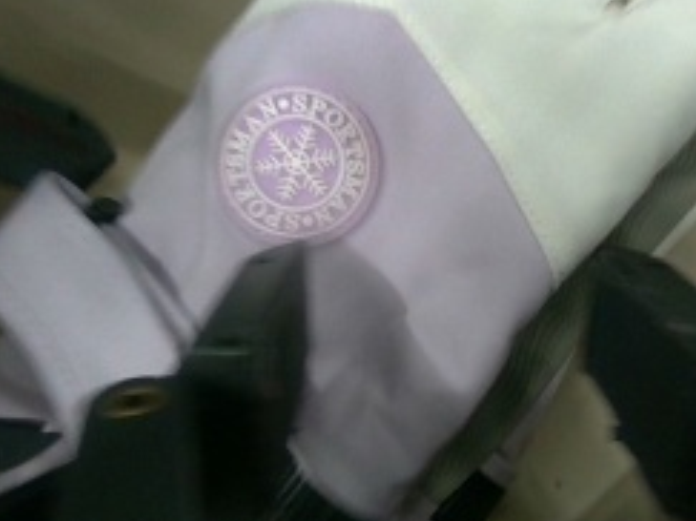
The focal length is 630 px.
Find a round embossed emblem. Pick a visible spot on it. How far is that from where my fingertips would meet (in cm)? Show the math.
Where the fingertips would meet: pixel (437, 302), depth ≈ 11.2 cm
Round embossed emblem: pixel (299, 144), depth ≈ 11.5 cm
Ahead = object depth - fingertip depth = 11.5 - 11.2 = 0.3 cm
Right of the fingertips ≈ -2.5 cm
Down from the fingertips ≈ -2.9 cm
Total distance = √(ahead² + right² + down²) = √(0.3² + (-2.5)² + (-2.9)²) = 3.8 cm
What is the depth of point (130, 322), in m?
0.11
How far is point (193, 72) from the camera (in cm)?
20.4
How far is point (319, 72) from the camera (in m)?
0.12
